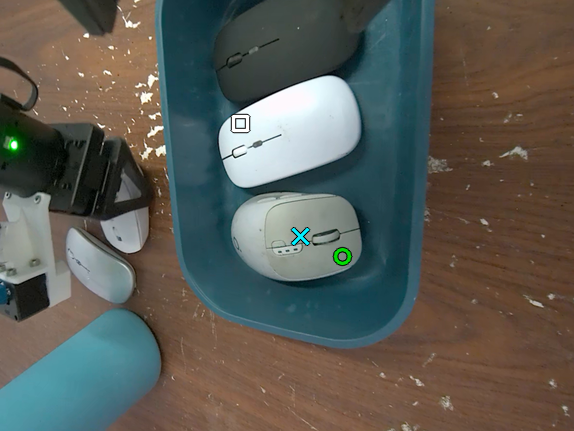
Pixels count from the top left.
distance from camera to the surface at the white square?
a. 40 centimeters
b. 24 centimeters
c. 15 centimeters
b. 24 centimeters
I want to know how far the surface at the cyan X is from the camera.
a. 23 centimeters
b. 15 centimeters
a. 23 centimeters
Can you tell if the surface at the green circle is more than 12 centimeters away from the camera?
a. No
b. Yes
b. Yes
